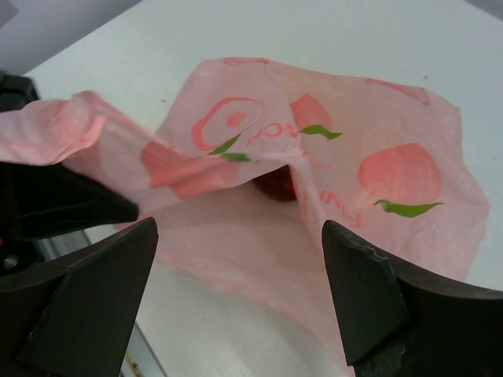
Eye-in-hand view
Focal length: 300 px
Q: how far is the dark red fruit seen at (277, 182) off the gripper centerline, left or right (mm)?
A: Right 39 mm
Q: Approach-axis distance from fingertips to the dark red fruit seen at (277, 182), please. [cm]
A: 19.4 cm
